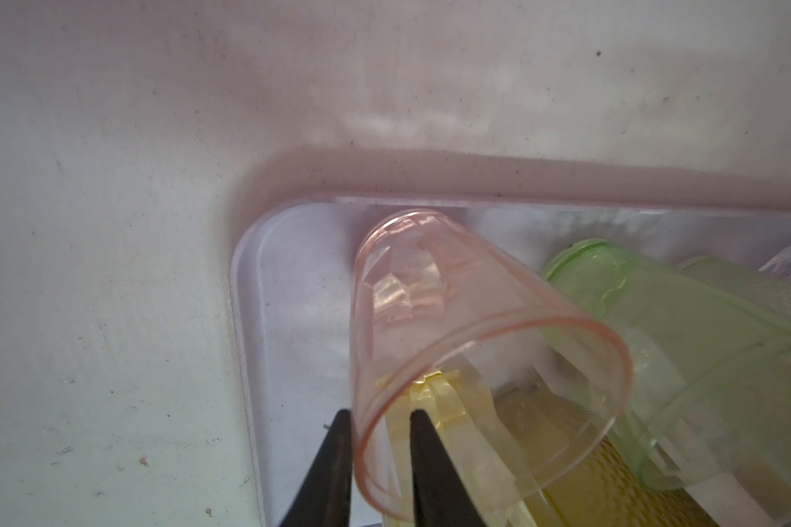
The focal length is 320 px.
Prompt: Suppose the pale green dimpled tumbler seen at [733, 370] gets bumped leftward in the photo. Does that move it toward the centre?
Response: yes

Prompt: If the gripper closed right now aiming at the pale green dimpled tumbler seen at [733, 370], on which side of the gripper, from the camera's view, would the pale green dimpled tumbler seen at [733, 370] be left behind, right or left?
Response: right

